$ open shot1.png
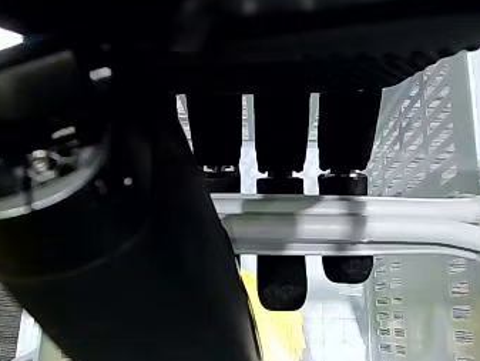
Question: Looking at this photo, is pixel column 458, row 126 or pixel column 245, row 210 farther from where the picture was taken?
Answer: Of pixel column 458, row 126 and pixel column 245, row 210, the one sitting further away is pixel column 458, row 126.

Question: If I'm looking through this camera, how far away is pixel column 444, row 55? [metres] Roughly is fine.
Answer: The picture puts pixel column 444, row 55 at a depth of 0.07 meters.

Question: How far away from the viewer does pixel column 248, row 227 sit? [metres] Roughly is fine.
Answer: Along the camera's viewing axis, pixel column 248, row 227 is 0.10 meters out.

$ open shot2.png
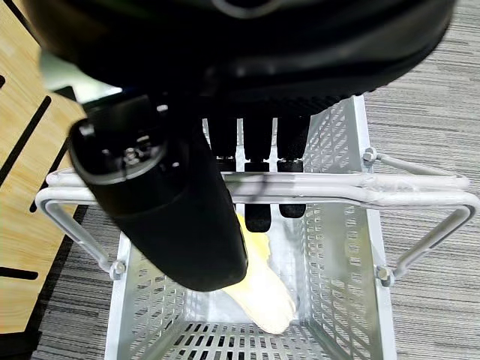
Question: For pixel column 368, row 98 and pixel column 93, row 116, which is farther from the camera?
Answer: Of pixel column 368, row 98 and pixel column 93, row 116, the more remote from the camera is pixel column 368, row 98.

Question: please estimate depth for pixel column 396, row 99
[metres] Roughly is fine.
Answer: Pixel column 396, row 99 is at a depth of 0.82 meters.

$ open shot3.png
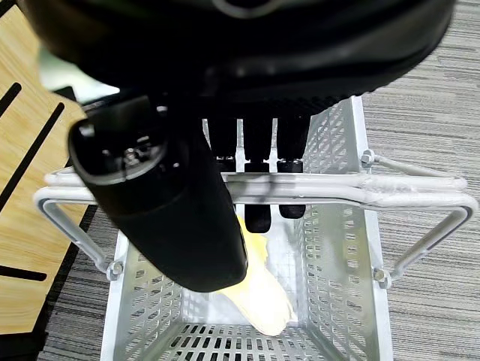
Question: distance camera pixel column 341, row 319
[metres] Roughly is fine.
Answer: The picture puts pixel column 341, row 319 at a depth of 0.29 meters.

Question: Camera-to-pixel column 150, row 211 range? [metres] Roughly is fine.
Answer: The estimated depth of pixel column 150, row 211 from the camera is 0.07 meters.

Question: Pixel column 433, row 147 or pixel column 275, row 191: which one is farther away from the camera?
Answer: Of pixel column 433, row 147 and pixel column 275, row 191, the more distant from the viewpoint is pixel column 433, row 147.

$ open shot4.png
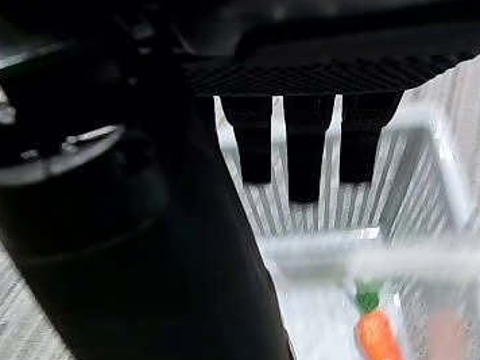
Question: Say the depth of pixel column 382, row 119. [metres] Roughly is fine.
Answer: Pixel column 382, row 119 is at a depth of 0.12 meters.

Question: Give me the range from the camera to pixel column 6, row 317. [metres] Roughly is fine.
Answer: The scene depth at pixel column 6, row 317 is 0.73 meters.

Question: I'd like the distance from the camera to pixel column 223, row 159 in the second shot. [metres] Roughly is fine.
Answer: Pixel column 223, row 159 in the second shot has a depth from the camera of 0.12 meters.

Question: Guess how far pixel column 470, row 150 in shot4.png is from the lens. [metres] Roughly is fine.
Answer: The camera sees pixel column 470, row 150 in shot4.png at a depth of 0.81 meters.

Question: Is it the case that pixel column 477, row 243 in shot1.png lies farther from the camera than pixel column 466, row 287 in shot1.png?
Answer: no

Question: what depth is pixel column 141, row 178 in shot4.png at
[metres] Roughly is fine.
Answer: The range from the camera to pixel column 141, row 178 in shot4.png is 0.06 meters.

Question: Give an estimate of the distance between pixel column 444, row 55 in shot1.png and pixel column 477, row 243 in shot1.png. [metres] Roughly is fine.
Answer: The real-world distance between pixel column 444, row 55 in shot1.png and pixel column 477, row 243 in shot1.png is approximately 0.05 meters.

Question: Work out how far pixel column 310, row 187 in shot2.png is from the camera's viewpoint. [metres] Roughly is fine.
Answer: Pixel column 310, row 187 in shot2.png has a depth from the camera of 0.10 meters.

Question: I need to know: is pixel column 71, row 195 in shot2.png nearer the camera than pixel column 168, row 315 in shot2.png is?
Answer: yes

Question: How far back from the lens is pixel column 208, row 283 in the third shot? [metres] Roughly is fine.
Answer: The camera sees pixel column 208, row 283 in the third shot at a depth of 0.11 meters.

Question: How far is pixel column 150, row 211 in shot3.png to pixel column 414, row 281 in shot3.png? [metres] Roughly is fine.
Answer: The distance separating pixel column 150, row 211 in shot3.png and pixel column 414, row 281 in shot3.png is roughly 0.69 meters.

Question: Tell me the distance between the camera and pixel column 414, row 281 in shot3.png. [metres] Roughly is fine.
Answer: Along the camera's viewing axis, pixel column 414, row 281 in shot3.png is 0.55 meters out.

